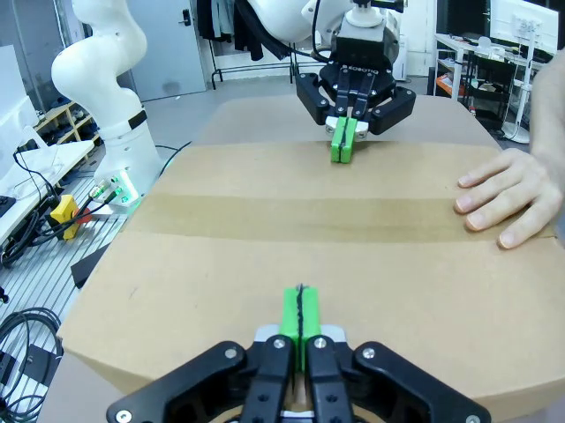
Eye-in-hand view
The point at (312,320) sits 0.121 m from the camera.
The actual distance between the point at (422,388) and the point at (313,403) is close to 0.033 m.
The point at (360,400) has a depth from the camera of 0.095 m.
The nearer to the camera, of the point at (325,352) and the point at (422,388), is the point at (422,388).
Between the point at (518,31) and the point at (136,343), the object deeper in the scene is the point at (518,31).
